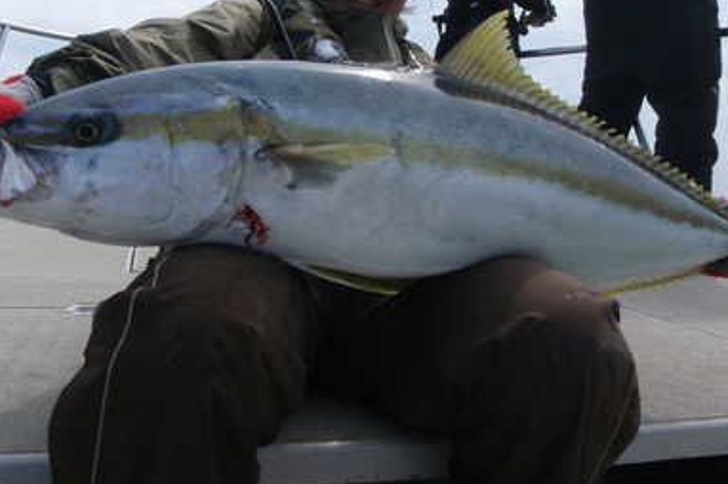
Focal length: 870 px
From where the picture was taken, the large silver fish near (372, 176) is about 1.025m away.
